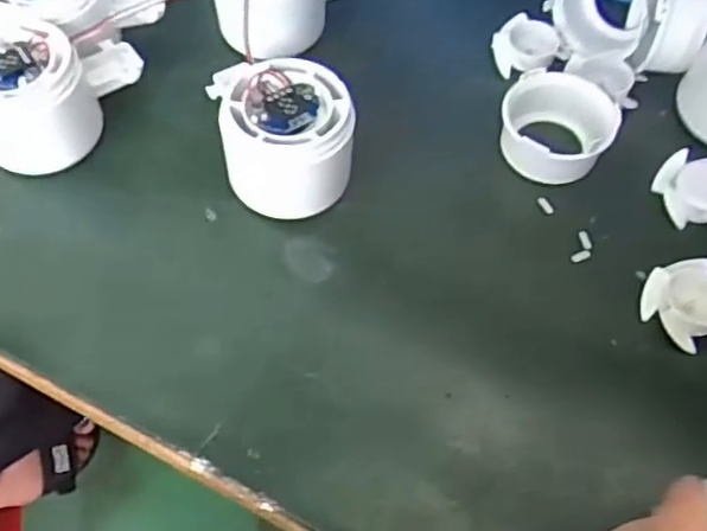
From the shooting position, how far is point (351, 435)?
0.294 meters

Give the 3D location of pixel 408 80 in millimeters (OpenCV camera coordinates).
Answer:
(31, -103, 396)

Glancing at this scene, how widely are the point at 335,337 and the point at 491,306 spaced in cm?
7.1

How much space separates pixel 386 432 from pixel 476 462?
38mm

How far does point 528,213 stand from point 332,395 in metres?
0.132

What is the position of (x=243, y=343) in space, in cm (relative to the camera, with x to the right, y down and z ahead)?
(-4.8, 3.4, 31.4)

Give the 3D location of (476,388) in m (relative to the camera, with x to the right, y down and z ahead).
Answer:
(0.051, 0.051, 0.298)

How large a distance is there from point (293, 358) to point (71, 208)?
5.26 inches

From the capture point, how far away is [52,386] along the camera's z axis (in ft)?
0.991

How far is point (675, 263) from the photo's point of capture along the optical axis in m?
0.324

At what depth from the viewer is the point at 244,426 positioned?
0.298 metres

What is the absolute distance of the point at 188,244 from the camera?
335mm

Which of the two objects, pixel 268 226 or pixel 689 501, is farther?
pixel 268 226

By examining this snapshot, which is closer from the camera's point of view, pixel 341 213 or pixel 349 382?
pixel 349 382

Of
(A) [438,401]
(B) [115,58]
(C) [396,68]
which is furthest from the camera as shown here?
(C) [396,68]

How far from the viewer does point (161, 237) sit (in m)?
0.337

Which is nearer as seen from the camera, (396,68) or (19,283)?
(19,283)

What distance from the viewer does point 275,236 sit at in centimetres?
33.6

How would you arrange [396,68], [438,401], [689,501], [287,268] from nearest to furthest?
1. [689,501]
2. [438,401]
3. [287,268]
4. [396,68]

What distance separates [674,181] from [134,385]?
0.268 meters

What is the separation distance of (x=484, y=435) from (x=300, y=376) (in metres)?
0.080

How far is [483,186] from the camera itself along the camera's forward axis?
1.168ft

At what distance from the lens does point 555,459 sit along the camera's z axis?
286mm
